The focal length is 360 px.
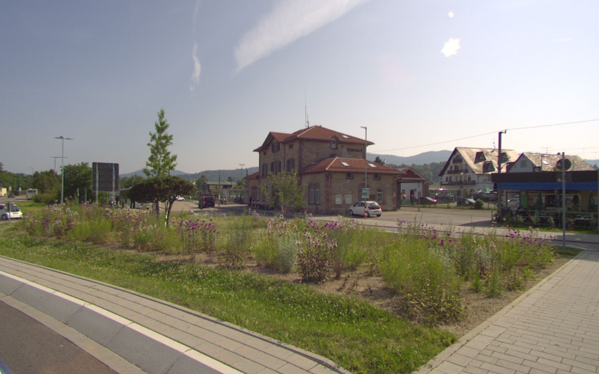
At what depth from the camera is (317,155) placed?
1721 inches

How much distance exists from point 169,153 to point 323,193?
64.1 ft

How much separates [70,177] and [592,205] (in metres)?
61.4

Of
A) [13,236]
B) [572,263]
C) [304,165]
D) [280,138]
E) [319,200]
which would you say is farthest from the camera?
[280,138]

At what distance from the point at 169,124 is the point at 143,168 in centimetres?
310

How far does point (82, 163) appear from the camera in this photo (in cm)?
5605

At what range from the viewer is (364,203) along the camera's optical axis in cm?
3191

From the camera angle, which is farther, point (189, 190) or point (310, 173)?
point (310, 173)

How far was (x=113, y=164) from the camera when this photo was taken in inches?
1766

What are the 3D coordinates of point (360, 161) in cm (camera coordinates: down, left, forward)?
(-282, -698, 4164)

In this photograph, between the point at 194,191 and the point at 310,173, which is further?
the point at 310,173

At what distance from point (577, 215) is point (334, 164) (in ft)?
67.9

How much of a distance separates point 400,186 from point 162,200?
3610 cm

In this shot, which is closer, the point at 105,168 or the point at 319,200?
the point at 319,200

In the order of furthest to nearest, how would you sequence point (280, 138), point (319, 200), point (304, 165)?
point (280, 138)
point (304, 165)
point (319, 200)

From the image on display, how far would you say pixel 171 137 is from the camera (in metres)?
22.0

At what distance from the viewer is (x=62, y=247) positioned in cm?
1004

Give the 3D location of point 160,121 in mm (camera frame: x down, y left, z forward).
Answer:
(-4039, 8758, 22118)

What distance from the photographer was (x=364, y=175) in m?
39.4

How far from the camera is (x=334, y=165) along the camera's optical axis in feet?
126

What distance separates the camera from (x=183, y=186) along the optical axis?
1530cm

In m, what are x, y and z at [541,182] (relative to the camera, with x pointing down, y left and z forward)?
(-0.28, -16.36, 25.34)

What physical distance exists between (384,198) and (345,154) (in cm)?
804
